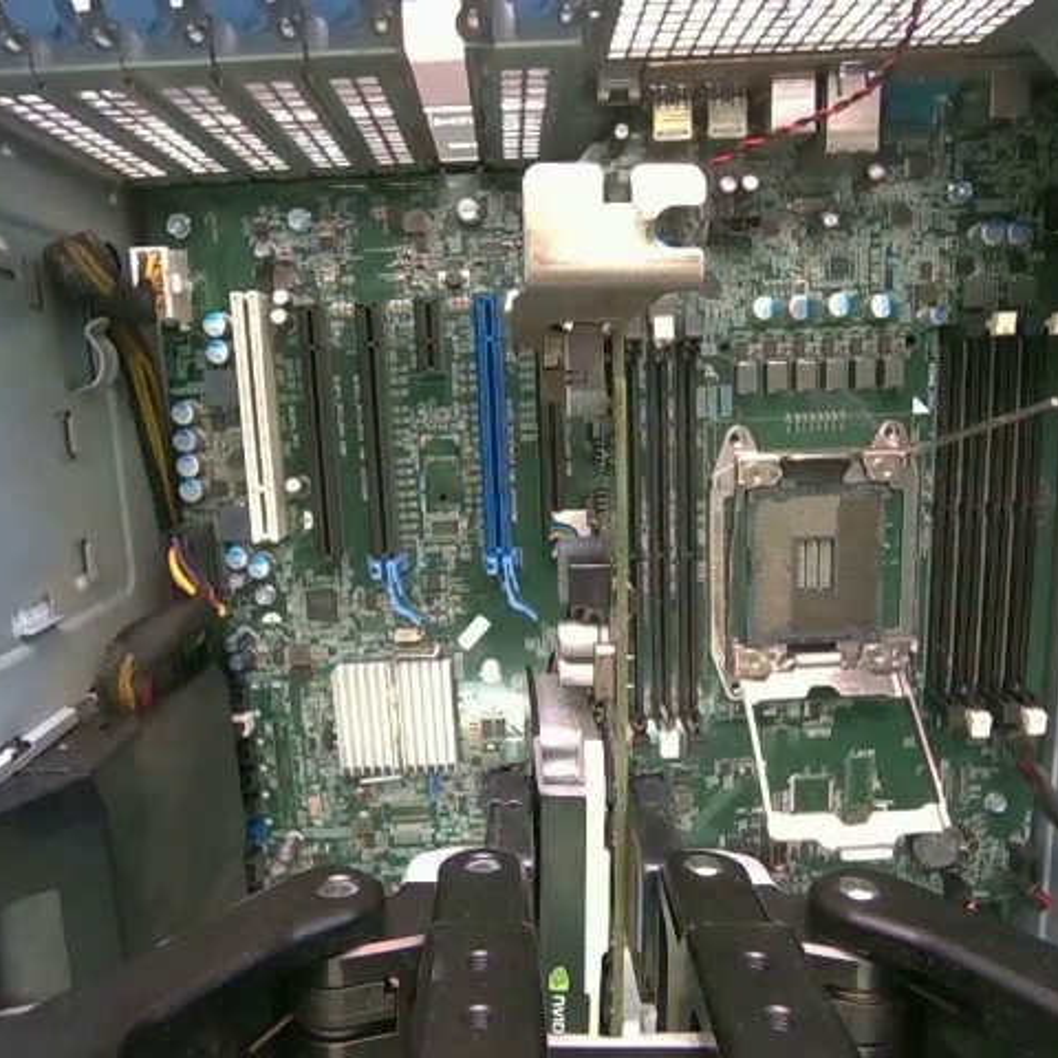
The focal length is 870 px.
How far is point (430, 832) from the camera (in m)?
0.337
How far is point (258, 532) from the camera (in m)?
0.303
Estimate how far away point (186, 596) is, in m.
0.272
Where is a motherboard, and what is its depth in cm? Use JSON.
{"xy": [417, 497], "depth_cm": 31.5}
